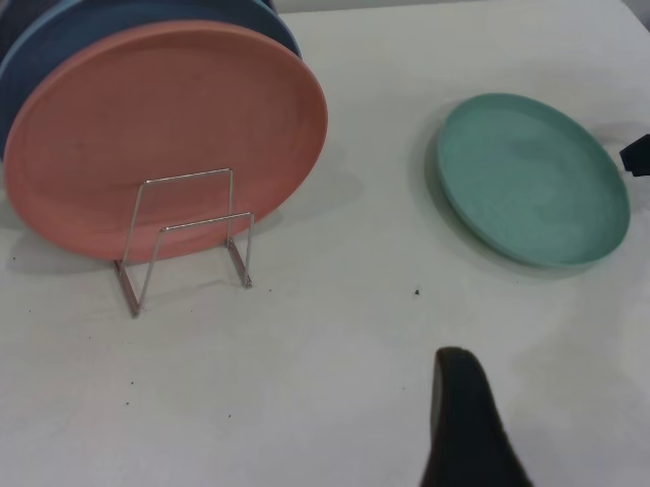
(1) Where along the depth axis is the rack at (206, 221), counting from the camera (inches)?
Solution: I'd estimate 18.1 inches.
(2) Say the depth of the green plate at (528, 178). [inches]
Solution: Maybe 23.9 inches.
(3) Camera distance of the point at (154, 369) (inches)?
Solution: Around 16.7 inches.
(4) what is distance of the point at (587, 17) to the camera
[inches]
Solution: I'd say 31.0 inches.
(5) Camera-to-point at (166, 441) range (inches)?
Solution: Depth: 15.9 inches.
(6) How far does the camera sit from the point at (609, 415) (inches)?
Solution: The point at (609, 415) sits about 19.6 inches away.
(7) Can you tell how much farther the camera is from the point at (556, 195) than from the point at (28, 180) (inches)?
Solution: Something like 9.1 inches.
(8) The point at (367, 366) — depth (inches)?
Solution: About 18.4 inches.
